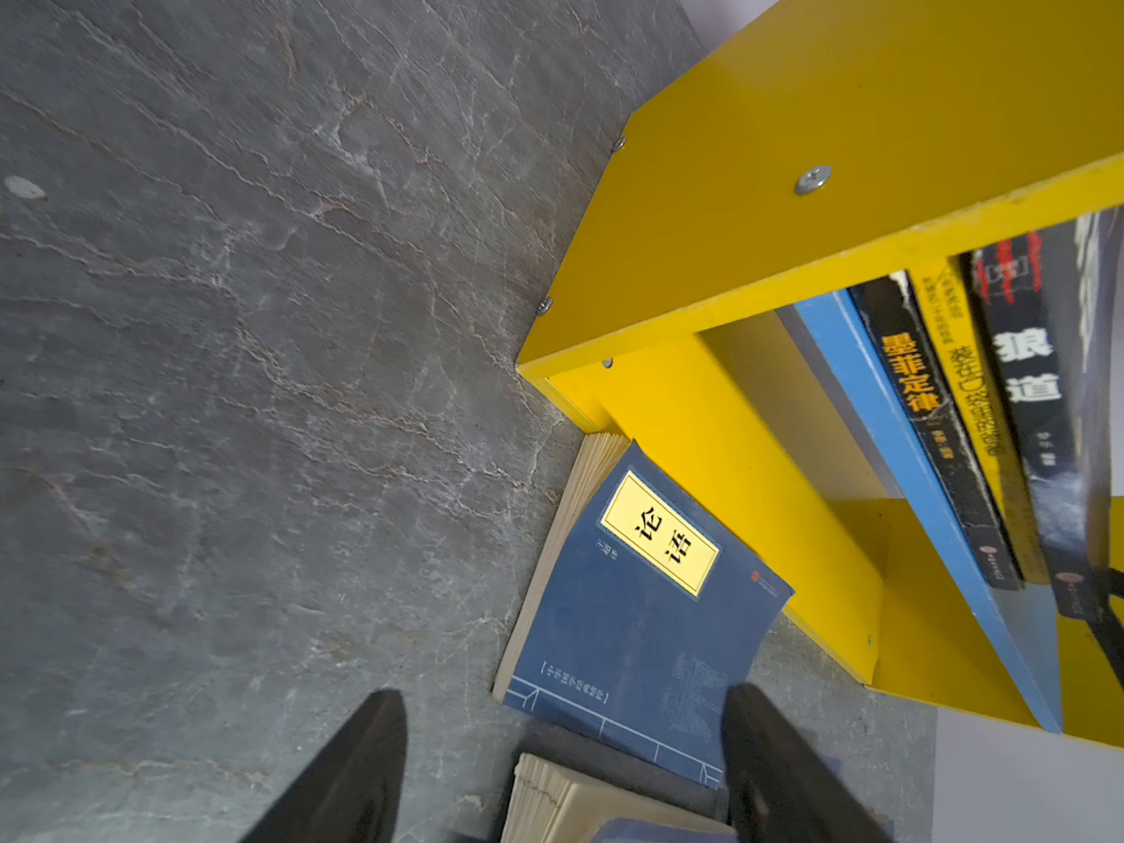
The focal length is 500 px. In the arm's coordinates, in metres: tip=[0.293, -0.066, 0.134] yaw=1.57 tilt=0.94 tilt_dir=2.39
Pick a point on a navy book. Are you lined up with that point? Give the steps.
Navy book: at (643, 614)
Spot straight below the gripper: (329, 626)
Offset right in the image ≈ 0.159 m
Offset up in the image ≈ -0.011 m, ignoring height (the point only appears above the landing spot because of the viewpoint)
Image right, in the arm's axes = (cos(yaw), sin(yaw)) = (cos(1.57), sin(1.57)) = (0.001, 1.000)
Image up, in the arm's axes = (-sin(yaw), cos(yaw)) = (-1.000, 0.001)
Move = offset right × image right + offset up × image up = 0.159 × (0.001, 1.000) + (-0.011) × (-1.000, 0.001) = (0.011, 0.159) m
Goal = tip + move = (0.293, -0.066) + (0.011, 0.159) = (0.304, 0.093) m
Distance to move = √(0.011² + 0.159²) = 0.159 m
Lined up (within 0.02 m)? 0.159 ≥ 0.02, so no
